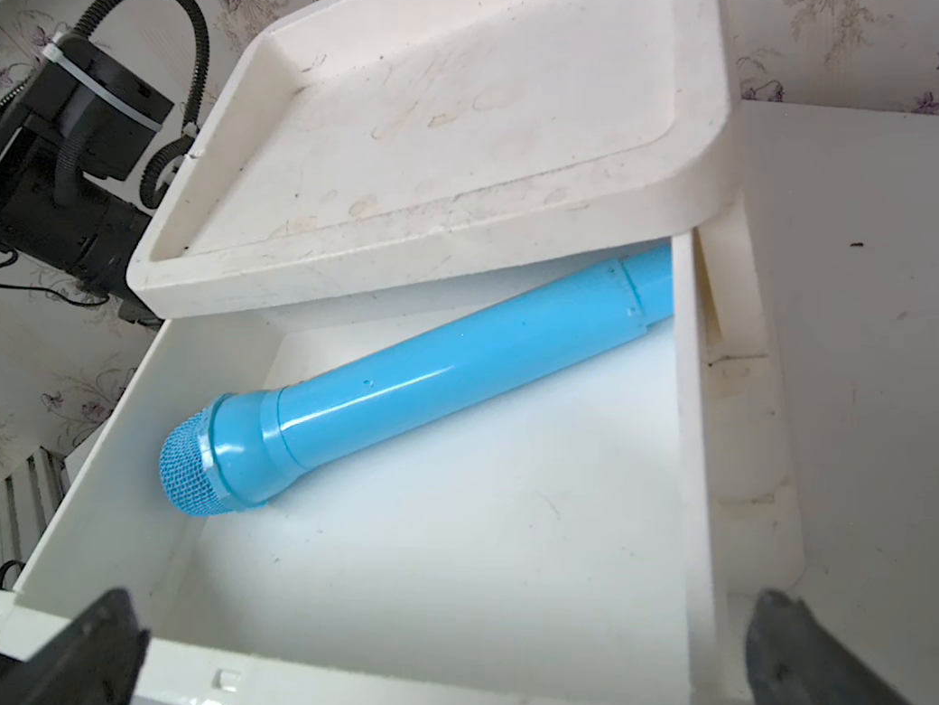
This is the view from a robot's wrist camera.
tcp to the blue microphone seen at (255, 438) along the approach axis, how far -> 13.8 cm.
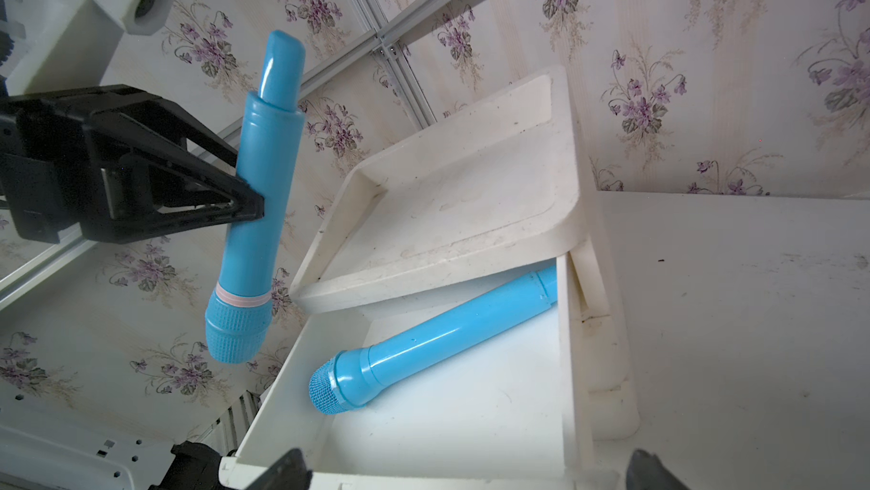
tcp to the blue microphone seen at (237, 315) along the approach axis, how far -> 14.0 cm.
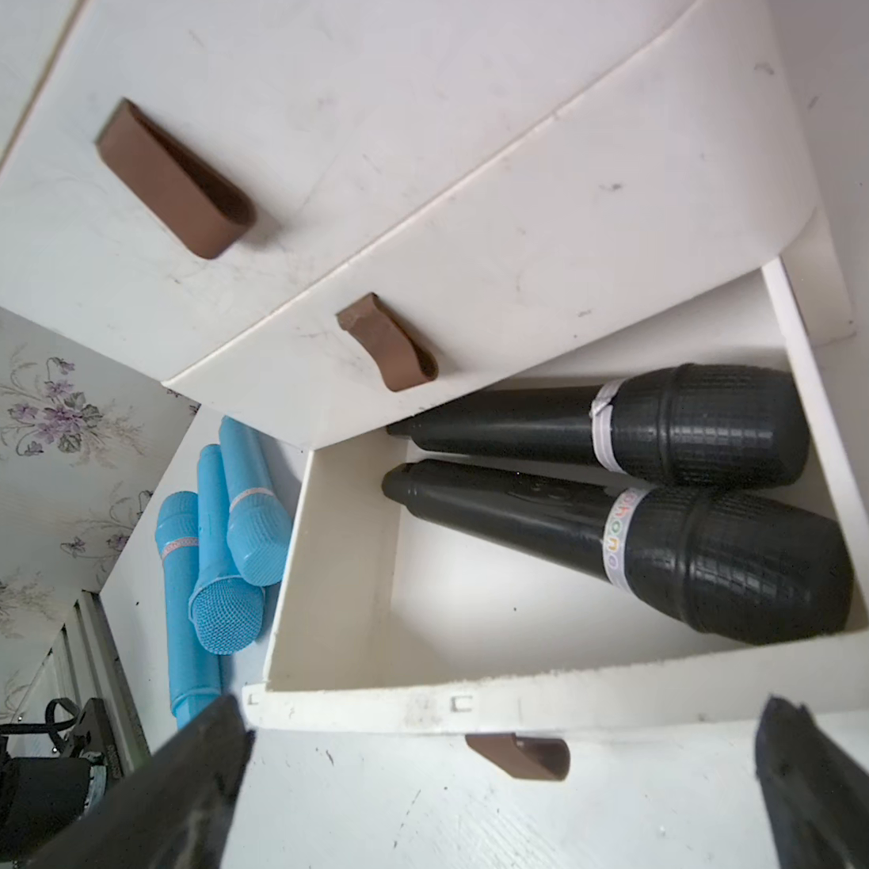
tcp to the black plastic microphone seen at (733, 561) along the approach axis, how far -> 6.6 cm.
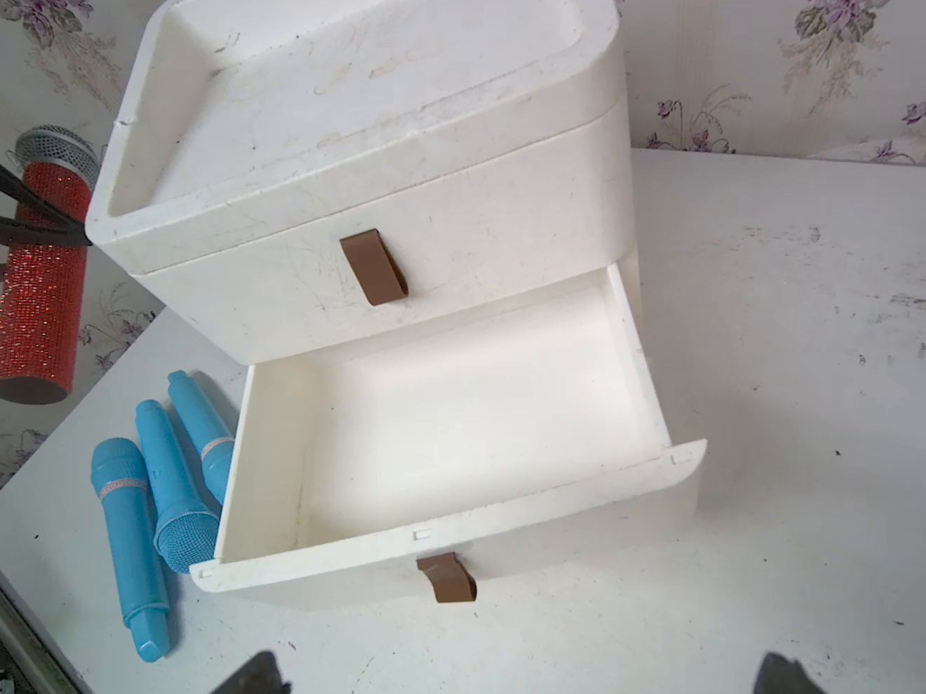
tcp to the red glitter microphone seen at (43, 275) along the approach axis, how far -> 24.6 cm.
